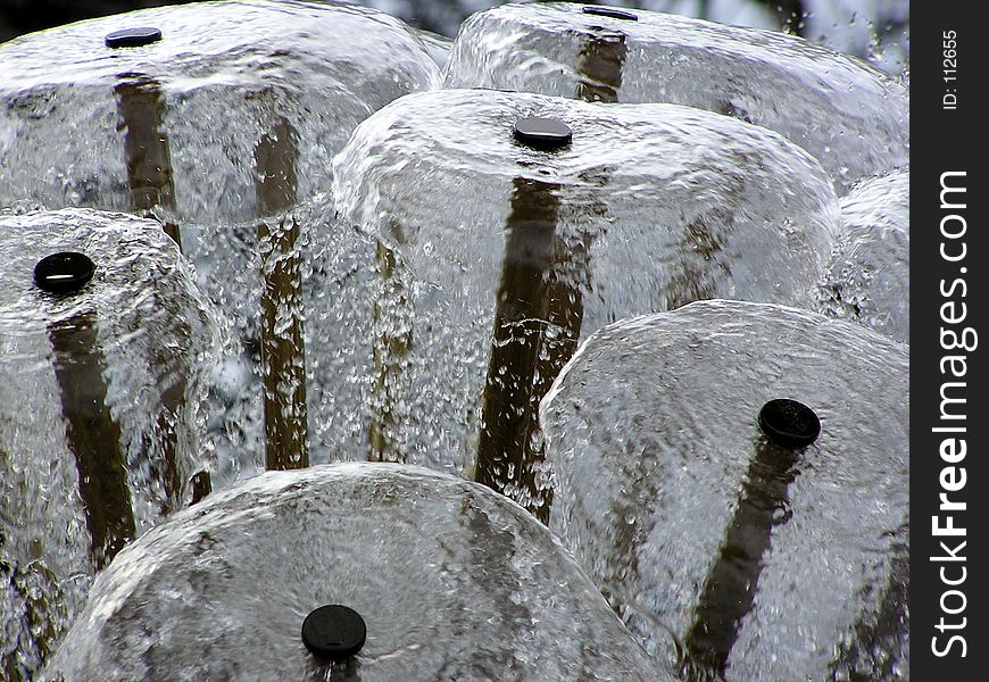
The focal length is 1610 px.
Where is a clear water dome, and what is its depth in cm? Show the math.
Pixel: (543, 254)
Opposite edges: (343, 331), (803, 154)
Apparent size = √((803 - 343)² + (331 - 154)²) = 493 px
Actual size ≈ 51.1 cm
Depth = focal length · actual size / apparent size = 1610 · 51.1 / 493 = 166.9 cm
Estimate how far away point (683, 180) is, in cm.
164.5
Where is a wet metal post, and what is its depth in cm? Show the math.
Pixel: (282, 300)
Opposite edges: (275, 123), (285, 467)
Apparent size = √((285 - 275)² + (467 - 123)²) = 344 px
Actual size ≈ 44.7 cm
Depth = focal length · actual size / apparent size = 1610 · 44.7 / 344 = 209.2 cm
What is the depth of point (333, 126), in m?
1.885
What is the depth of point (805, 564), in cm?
133.4
